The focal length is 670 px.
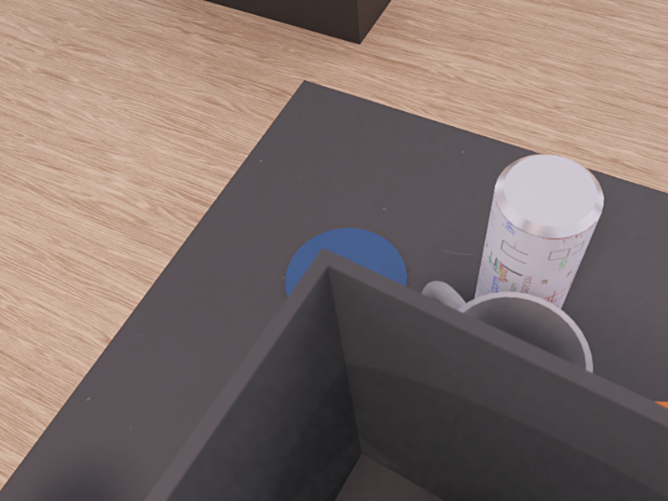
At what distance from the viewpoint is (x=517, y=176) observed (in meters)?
0.34

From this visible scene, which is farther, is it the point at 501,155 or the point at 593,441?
the point at 501,155

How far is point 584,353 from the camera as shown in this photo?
0.32 meters

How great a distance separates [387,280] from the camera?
0.712 ft

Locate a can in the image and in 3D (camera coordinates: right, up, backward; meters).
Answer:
(539, 227), at (0.100, 0.011, -0.326)

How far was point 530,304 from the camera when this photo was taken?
0.34m

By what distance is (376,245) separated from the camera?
1.580ft

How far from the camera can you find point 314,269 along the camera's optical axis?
0.22m

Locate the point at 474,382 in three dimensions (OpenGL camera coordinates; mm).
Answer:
(49, -46, -232)

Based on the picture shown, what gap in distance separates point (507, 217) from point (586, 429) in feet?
0.46

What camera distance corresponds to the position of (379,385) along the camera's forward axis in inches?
11.35

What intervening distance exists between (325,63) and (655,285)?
1333 mm

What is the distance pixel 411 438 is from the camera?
0.33m

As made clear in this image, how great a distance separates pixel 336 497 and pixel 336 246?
0.17 meters

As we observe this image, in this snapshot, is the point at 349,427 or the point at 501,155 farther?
the point at 501,155

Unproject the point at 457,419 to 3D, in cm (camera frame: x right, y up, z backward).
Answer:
(4.9, -6.8, -27.0)

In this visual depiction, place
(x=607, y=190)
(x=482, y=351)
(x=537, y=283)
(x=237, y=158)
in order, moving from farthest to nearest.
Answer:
1. (x=237, y=158)
2. (x=607, y=190)
3. (x=537, y=283)
4. (x=482, y=351)

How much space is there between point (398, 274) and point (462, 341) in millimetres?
256
